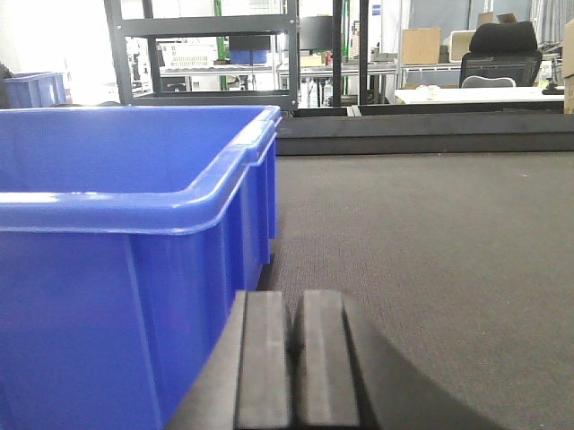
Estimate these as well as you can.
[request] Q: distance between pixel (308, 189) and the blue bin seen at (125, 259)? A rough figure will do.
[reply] 56 centimetres
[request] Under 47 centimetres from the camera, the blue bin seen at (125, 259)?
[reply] yes
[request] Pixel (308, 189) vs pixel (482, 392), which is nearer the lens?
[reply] pixel (482, 392)
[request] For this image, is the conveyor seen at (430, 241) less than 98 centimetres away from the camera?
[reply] yes
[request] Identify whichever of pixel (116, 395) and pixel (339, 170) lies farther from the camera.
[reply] pixel (339, 170)
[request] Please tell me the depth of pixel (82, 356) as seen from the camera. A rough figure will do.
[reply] 24 centimetres
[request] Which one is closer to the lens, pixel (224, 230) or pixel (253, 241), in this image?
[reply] pixel (224, 230)
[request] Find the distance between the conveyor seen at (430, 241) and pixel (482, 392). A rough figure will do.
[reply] 25 centimetres
